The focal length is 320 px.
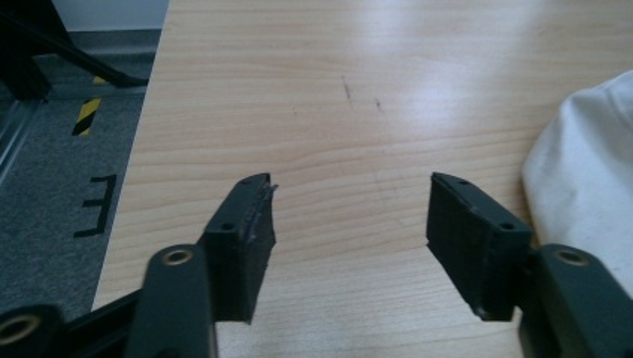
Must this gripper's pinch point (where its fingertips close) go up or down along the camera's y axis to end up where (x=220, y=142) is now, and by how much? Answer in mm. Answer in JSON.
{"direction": "up", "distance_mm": 30}

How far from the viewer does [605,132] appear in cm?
18.9

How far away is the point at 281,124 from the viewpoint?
222 millimetres

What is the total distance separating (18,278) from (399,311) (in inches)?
38.59

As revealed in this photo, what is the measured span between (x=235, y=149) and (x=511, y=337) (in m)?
0.17

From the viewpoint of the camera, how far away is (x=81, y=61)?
109.5 cm

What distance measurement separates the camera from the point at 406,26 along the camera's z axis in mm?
327

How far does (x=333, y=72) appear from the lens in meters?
0.27

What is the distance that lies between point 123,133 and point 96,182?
20.8cm

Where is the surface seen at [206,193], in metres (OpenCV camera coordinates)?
(-0.061, 0.008, 0.182)

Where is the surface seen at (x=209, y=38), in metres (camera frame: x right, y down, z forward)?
(-0.094, -0.126, 0.288)

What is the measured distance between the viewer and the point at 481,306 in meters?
0.07

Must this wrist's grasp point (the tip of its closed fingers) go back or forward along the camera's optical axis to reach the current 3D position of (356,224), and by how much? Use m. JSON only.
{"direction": "forward", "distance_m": 0.062}

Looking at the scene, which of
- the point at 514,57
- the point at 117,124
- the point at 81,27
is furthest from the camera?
the point at 81,27

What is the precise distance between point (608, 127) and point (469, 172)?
0.262ft

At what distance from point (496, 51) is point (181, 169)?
0.30 m

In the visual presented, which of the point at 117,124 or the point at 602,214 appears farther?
the point at 117,124

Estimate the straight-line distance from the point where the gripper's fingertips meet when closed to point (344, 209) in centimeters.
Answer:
6.9

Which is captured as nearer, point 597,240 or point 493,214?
point 493,214

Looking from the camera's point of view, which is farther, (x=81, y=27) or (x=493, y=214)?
(x=81, y=27)

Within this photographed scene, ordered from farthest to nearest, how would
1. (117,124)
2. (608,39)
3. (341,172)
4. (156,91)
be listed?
1. (117,124)
2. (608,39)
3. (156,91)
4. (341,172)

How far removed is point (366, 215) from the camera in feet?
0.59

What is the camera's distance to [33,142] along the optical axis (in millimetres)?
1025

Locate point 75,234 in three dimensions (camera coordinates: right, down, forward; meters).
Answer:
(-0.627, 0.148, 0.838)

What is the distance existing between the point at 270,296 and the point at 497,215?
107 millimetres

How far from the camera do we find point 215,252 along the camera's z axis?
0.235 ft

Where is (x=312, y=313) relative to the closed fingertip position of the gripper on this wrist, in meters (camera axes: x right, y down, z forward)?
(-0.012, 0.054, 0.032)
